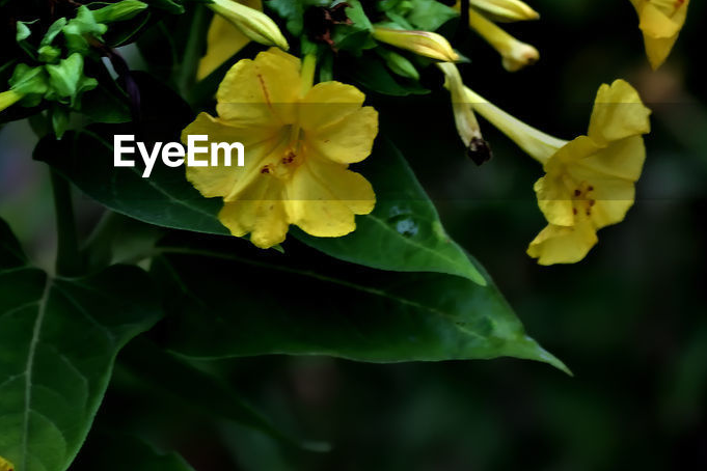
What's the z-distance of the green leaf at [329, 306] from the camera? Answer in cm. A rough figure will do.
~26 cm

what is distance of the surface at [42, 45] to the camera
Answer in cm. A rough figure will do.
~23 cm

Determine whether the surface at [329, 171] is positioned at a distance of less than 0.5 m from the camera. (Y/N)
Y

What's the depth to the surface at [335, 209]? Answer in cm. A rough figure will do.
~23 cm

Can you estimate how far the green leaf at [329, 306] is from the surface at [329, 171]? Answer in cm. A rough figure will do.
~3 cm

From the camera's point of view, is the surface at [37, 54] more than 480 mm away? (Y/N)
N

